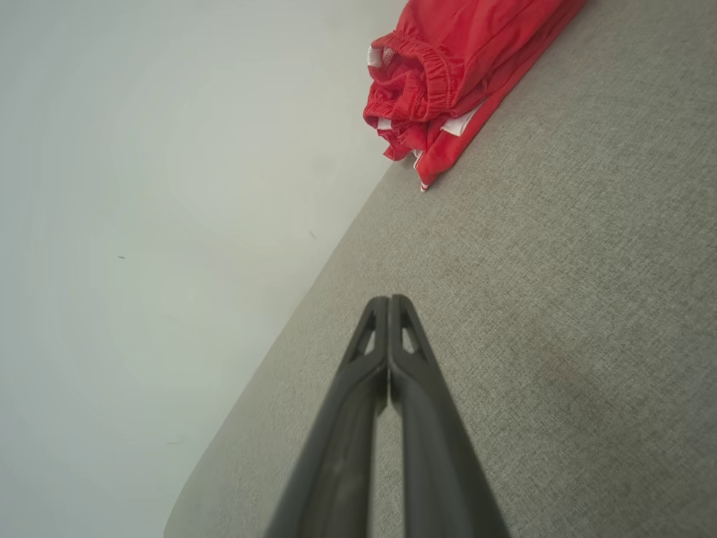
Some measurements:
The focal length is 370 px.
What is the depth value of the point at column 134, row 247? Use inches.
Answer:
23 inches.
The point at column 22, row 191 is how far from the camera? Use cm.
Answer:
54 centimetres.
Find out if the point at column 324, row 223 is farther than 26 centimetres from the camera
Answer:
Yes.
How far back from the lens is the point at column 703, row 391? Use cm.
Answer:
10 centimetres.
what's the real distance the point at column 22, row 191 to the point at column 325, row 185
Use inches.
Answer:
16 inches.
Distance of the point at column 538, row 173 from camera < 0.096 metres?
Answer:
No.
